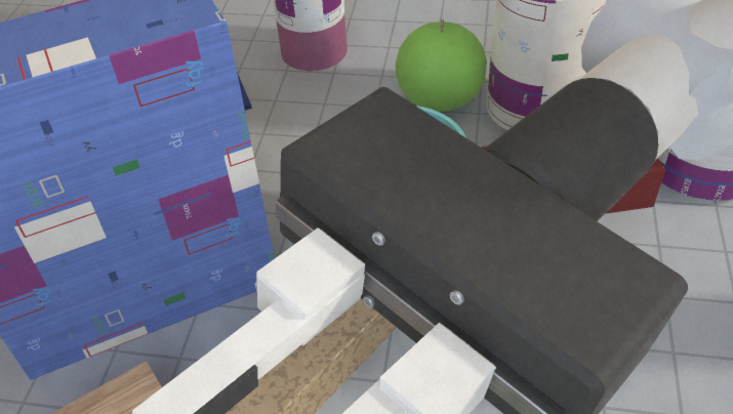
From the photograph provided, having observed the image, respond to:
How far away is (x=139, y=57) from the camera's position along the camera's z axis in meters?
0.364

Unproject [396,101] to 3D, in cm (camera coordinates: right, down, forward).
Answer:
(1.2, -4.1, 30.5)

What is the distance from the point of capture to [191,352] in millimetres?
485

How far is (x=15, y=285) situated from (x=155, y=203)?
0.088m

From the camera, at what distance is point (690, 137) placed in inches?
14.32

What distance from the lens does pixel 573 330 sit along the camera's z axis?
0.780ft

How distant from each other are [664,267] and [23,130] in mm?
286

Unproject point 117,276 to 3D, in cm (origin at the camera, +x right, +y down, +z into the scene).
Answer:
(-14.5, 4.0, 45.0)

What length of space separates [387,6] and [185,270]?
38.4cm

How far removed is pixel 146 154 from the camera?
40.2 centimetres

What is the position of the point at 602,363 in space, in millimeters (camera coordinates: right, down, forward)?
(70, 46, 231)

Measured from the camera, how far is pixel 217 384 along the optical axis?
0.235 meters

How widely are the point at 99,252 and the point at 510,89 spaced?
1.038 feet

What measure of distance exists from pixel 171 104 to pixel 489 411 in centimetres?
24.7

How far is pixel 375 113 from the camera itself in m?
0.299

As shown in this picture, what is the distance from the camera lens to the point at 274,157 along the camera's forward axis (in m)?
0.606

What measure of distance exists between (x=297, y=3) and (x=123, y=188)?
0.282m

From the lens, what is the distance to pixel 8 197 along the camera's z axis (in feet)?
1.255
